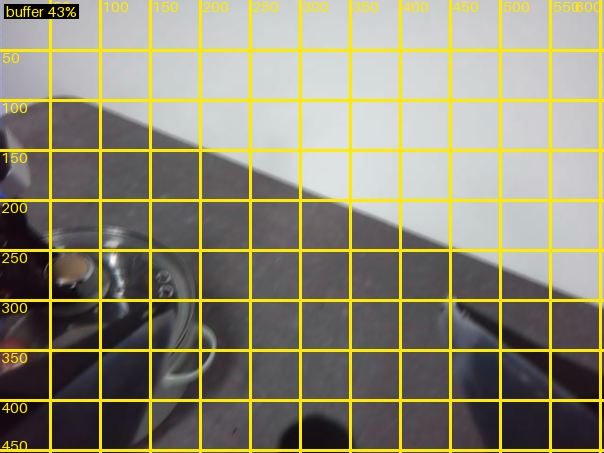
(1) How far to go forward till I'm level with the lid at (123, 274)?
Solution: 33.6cm
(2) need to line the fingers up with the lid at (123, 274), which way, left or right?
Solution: left
